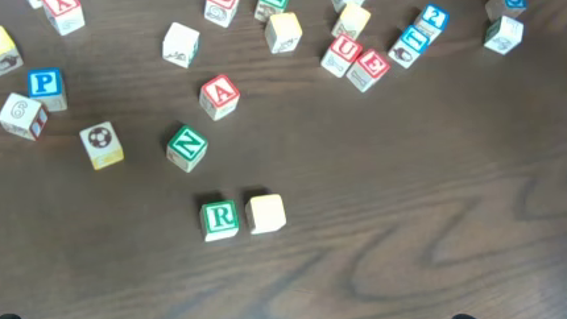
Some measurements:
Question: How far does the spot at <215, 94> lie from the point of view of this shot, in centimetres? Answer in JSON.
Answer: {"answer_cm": 43.4}

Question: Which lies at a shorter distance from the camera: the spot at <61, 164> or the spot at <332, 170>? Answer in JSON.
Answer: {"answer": "spot at <61, 164>"}

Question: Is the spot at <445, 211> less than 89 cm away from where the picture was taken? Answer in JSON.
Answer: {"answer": true}

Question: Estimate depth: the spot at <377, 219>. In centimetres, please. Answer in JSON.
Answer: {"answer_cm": 46.7}

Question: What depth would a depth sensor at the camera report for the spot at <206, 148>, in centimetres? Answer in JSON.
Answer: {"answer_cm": 42.1}

